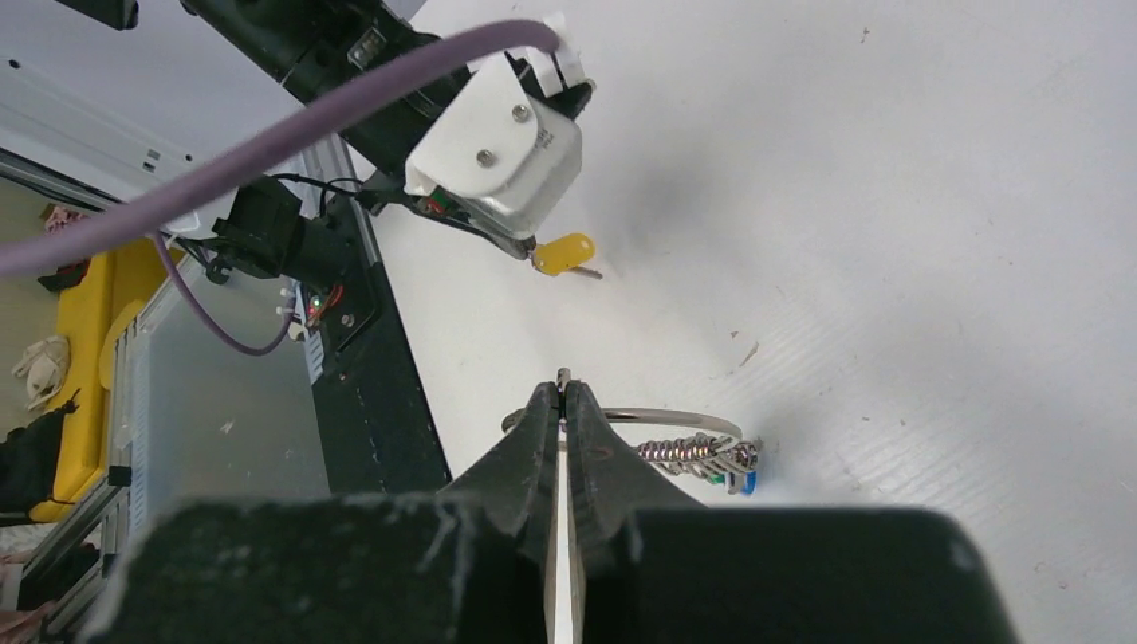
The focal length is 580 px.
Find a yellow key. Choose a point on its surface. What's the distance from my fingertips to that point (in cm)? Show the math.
Where the fingertips would meet: pixel (564, 396), depth ≈ 14.9 cm
Yellow key: pixel (558, 255), depth ≈ 36.1 cm
Forward = object depth - fingertip depth = 36.1 - 14.9 = 21.2 cm
Right of the fingertips ≈ -0.6 cm
Down from the fingertips ≈ -6.2 cm
Distance = √(forward² + right² + down²) = √(21.2² + (-0.6)² + (-6.2)²) = 22.1 cm
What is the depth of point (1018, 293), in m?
0.273
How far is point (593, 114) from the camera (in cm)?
47.3
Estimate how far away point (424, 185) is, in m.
0.200
